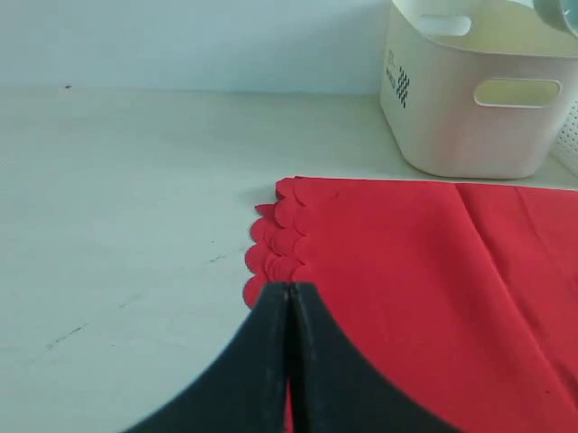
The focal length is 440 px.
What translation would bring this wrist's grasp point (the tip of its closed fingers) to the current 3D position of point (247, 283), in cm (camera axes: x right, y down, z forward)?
(-3.3, 3.7, 22.9)

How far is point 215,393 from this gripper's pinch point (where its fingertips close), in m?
0.053

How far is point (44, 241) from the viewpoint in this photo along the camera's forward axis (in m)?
0.384

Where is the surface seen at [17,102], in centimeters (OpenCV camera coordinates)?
(-36.4, -12.7, 60.7)

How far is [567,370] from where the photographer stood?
0.290m

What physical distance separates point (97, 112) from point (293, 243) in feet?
1.185

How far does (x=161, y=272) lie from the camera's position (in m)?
0.357

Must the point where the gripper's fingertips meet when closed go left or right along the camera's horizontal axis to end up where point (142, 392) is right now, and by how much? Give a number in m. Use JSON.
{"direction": "left", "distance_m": 0.090}

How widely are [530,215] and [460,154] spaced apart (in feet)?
0.301

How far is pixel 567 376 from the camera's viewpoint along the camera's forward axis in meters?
0.287

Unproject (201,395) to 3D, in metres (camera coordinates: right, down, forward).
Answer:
(-0.013, 0.030, 0.067)

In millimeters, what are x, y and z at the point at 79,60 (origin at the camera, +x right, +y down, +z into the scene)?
(-293, -191, 632)

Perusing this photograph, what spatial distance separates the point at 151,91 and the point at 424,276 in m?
0.479

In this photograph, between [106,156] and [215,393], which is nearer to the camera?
[215,393]

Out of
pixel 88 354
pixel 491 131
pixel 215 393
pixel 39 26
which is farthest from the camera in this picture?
pixel 39 26

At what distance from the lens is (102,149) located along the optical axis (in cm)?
51.3

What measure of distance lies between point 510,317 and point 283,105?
409 mm

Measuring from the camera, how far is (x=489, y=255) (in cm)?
37.4

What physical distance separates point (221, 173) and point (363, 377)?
41.7 cm

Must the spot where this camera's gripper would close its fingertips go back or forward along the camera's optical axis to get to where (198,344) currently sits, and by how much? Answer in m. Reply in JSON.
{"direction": "forward", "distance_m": 0.184}

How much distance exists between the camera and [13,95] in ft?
2.054

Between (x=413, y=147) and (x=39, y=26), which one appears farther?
(x=39, y=26)

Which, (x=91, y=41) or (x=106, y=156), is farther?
(x=91, y=41)

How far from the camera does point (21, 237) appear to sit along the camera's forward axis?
38.6cm

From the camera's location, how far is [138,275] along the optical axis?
1.159 ft

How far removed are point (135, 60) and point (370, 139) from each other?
1.143 feet

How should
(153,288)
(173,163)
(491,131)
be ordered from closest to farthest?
1. (153,288)
2. (491,131)
3. (173,163)
